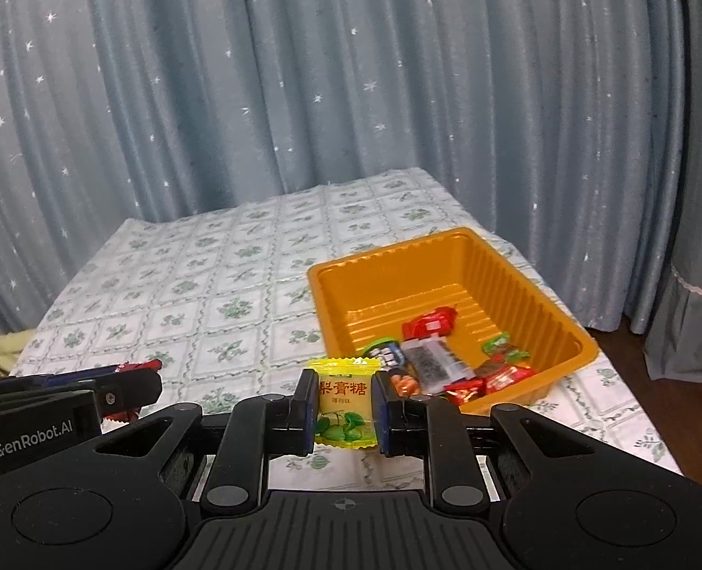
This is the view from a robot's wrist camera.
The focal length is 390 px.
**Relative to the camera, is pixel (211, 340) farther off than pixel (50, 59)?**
No.

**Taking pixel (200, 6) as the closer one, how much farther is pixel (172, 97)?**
0.16 m.

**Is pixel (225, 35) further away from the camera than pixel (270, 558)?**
Yes.

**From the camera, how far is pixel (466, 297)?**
0.49 m.

